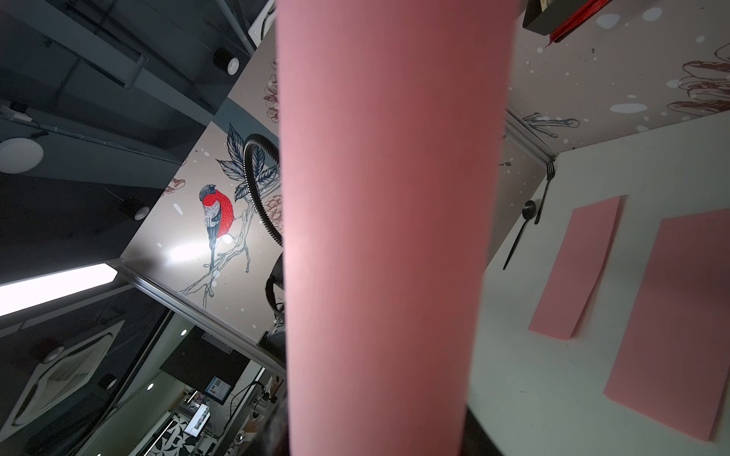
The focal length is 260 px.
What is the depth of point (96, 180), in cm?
221.4
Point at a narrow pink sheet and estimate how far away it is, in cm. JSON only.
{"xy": [667, 380], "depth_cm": 32.8}
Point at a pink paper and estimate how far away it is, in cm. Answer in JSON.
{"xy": [584, 249], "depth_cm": 53.6}
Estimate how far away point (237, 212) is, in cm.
80.8
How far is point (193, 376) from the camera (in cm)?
84.7
